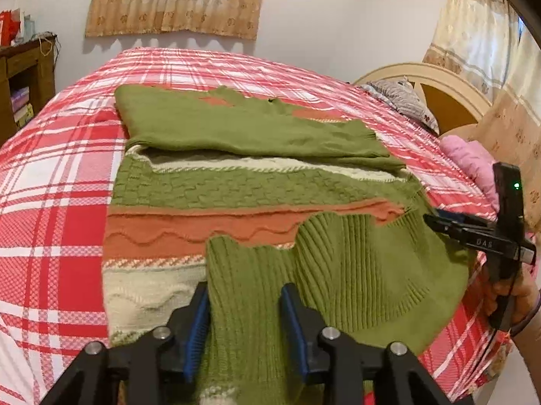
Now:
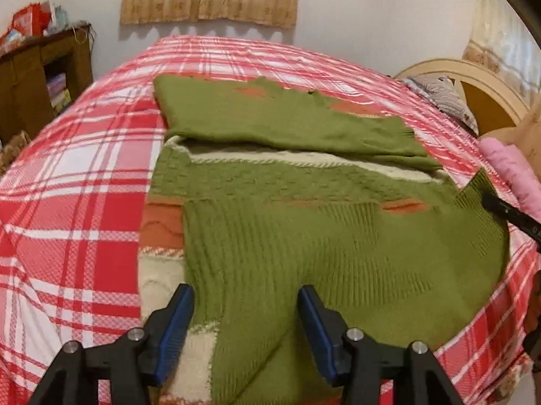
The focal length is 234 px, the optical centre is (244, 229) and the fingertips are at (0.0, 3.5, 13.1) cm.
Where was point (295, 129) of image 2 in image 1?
[257, 136]
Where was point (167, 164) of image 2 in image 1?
[129, 174]
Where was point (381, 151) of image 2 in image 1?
[344, 154]
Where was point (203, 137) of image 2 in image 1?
[165, 146]
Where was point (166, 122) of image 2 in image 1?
[128, 133]
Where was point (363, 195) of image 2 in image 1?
[329, 197]
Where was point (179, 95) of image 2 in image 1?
[140, 105]
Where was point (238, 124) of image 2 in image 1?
[200, 132]
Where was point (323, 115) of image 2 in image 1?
[284, 121]
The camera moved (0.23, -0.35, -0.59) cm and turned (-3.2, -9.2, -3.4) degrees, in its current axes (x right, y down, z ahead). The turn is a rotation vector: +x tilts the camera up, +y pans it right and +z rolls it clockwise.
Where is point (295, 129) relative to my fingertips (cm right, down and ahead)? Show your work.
In image 1: (257, 136)
Lens distortion: too large to triangulate
Estimated depth ~ 23.3 cm
Right of the camera ~ 5.5 cm
Down from the camera ~ -10.9 cm
From the fingertips = (right, down, depth) - fingertips = (5.5, -10.9, 23.3) - (0.0, 3.5, 13.1) = (5.5, -14.4, 10.2) cm
Would the fingertips close on that exact spot? no
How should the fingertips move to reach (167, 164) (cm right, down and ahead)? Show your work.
In image 1: (129, 174)
Lens distortion: too large to triangulate
Estimated depth ~ 16.2 cm
Right of the camera ~ -5.7 cm
Down from the camera ~ -4.9 cm
From the fingertips = (right, down, depth) - fingertips = (-5.7, -4.9, 16.2) - (0.0, 3.5, 13.1) = (-5.7, -8.4, 3.1) cm
Would the fingertips close on that exact spot? no
